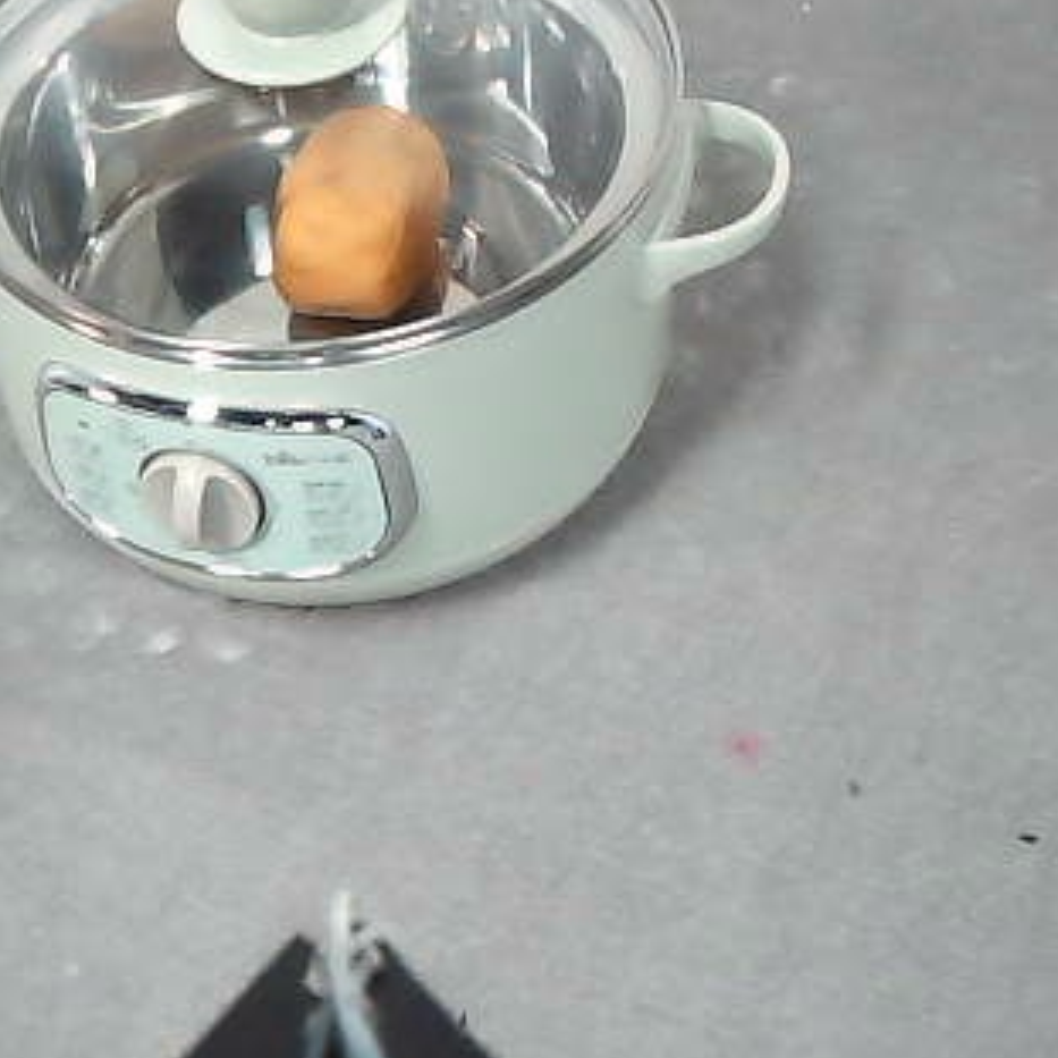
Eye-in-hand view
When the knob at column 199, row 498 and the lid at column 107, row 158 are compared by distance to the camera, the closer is the knob.
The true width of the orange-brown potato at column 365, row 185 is 5.6 centimetres.
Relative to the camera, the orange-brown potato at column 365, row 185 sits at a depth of 51.4 centimetres.
